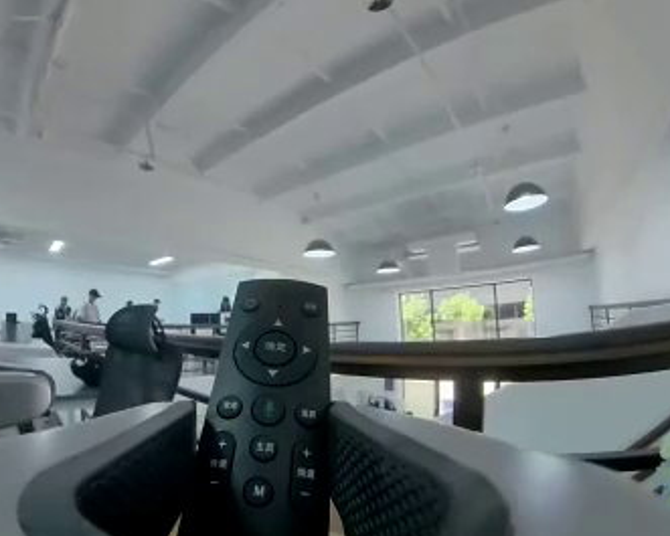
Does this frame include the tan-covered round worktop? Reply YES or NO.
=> NO
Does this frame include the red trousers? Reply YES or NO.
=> NO
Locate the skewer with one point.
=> not in frame
Where in the image can you see the remote?
=> (266,508)
